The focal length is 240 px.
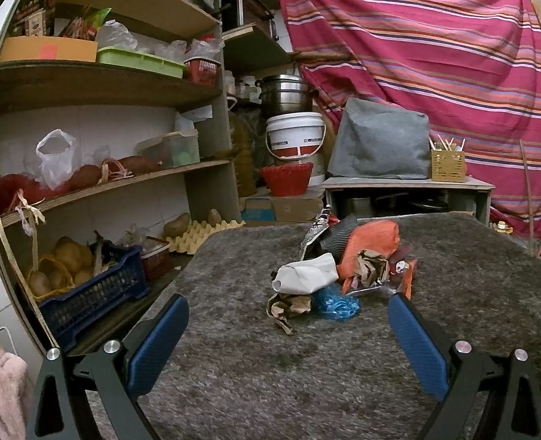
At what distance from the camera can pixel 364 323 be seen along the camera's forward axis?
256mm

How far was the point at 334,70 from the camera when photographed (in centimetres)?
115.0

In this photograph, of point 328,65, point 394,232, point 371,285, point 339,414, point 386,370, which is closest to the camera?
point 339,414

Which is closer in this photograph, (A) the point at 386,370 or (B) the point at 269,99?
(A) the point at 386,370

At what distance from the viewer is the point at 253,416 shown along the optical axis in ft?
0.52

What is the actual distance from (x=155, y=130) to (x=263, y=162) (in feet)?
1.96

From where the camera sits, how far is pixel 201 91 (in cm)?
80.1

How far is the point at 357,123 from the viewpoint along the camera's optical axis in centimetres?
96.5

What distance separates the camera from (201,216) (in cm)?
107.6

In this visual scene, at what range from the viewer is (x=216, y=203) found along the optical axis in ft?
3.37

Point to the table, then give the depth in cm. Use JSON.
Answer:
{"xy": [287, 391], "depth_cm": 18.4}

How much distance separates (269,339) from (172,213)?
86.3 cm

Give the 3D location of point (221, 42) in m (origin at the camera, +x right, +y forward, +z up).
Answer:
(-0.189, 0.696, 0.643)

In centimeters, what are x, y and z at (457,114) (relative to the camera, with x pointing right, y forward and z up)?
(100.7, 94.0, 59.6)

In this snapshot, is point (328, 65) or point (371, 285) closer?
point (371, 285)

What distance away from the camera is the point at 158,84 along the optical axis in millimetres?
627

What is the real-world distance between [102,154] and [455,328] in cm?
84.7

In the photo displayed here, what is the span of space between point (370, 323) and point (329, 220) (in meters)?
0.24
